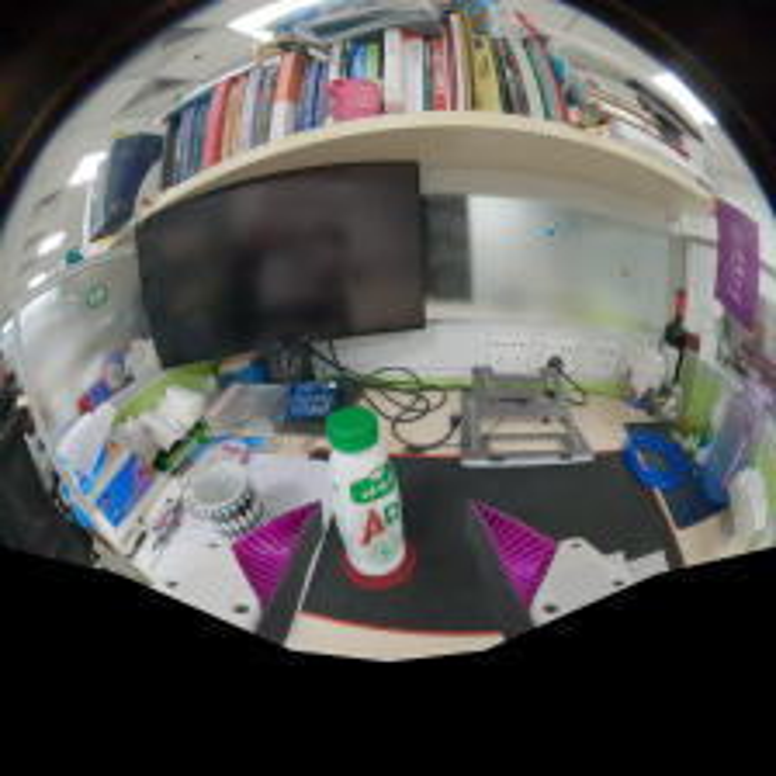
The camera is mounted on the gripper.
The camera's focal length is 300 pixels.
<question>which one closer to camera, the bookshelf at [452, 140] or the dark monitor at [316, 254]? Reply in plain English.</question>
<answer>Between the dark monitor at [316, 254] and the bookshelf at [452, 140], the nearer to the camera turns out to be the bookshelf.</answer>
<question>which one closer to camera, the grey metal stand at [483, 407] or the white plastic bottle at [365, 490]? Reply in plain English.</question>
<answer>Between the white plastic bottle at [365, 490] and the grey metal stand at [483, 407], the nearer to the camera turns out to be the white plastic bottle.</answer>
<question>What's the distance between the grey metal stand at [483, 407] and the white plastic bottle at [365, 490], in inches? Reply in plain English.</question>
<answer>Between the grey metal stand at [483, 407] and the white plastic bottle at [365, 490], the distance is 13.7 inches.</answer>
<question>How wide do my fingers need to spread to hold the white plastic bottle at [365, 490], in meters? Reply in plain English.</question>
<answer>To fit around the white plastic bottle at [365, 490], the fingers should spread 0.051 meters.</answer>
